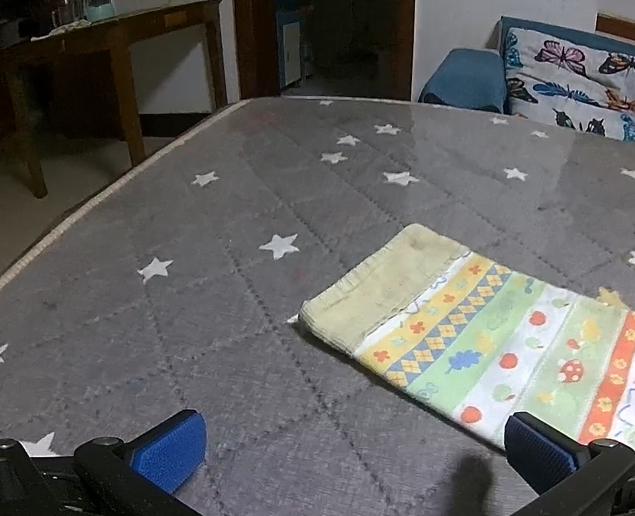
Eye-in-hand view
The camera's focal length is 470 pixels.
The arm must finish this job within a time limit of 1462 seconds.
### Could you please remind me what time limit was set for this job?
1462 seconds

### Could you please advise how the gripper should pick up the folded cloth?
Pinch an edge gently, keeping the layers together

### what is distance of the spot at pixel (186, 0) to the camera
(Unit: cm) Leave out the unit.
209.9

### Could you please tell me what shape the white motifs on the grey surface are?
Five-pointed stars

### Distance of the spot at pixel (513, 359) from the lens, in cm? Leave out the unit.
18.7

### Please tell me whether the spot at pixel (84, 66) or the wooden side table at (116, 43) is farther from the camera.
spot at pixel (84, 66)

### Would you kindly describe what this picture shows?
A folded, colourful patterned cloth lies on a grey quilted cover with white stars, with gripper fingers in front and a wooden table and a butterfly-patterned cushion in the background.

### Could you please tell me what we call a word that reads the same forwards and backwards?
A palindrome

